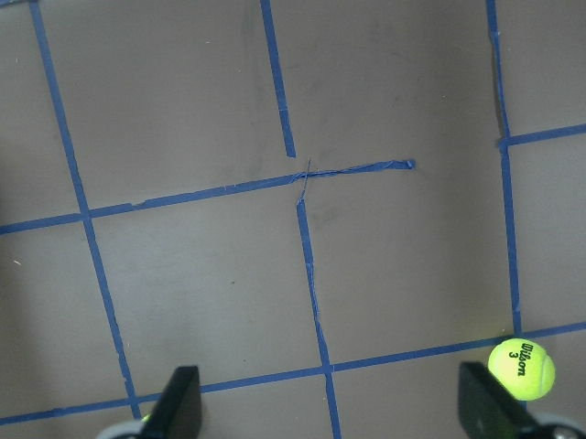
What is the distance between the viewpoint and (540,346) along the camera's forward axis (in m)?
0.525

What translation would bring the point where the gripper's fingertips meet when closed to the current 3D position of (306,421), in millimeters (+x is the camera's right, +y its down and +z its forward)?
(3, 197, 379)

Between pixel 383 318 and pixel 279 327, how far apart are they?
0.413 feet

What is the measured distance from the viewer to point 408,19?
1.488 ft

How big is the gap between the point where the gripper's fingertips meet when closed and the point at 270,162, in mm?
344

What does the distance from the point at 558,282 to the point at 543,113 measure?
0.661ft

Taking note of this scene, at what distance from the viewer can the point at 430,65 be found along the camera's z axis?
1.517 feet

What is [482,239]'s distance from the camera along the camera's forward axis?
499mm

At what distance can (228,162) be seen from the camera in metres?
0.478

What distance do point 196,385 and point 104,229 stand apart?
398 millimetres

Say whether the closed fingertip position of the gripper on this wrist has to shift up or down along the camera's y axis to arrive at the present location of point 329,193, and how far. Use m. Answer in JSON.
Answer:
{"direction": "up", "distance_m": 0.089}

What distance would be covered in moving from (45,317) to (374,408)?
0.420 meters

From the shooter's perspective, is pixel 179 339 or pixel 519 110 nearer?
pixel 519 110

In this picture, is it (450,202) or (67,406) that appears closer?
(450,202)

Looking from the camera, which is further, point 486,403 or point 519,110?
point 519,110

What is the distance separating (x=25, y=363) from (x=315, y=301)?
0.365 meters

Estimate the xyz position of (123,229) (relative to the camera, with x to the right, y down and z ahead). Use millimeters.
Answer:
(-197, 9, 490)

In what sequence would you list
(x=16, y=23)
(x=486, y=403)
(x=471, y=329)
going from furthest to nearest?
(x=471, y=329), (x=16, y=23), (x=486, y=403)

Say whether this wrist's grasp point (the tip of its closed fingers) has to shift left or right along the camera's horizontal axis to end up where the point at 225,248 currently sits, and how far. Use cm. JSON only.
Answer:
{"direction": "left", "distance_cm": 9.2}

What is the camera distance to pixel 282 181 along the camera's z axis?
48.3 centimetres

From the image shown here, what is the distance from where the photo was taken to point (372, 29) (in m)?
0.455

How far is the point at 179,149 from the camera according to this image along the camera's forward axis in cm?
47.5

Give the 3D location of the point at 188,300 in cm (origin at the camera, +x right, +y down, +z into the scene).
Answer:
(-12.6, 9.5, 50.7)

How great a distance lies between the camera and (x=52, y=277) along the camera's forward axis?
49.9 cm

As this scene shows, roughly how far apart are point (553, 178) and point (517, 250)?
0.298 feet

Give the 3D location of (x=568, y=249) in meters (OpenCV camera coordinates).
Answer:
(0.325, 0.034, 0.503)

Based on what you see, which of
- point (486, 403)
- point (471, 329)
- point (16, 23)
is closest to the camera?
point (486, 403)
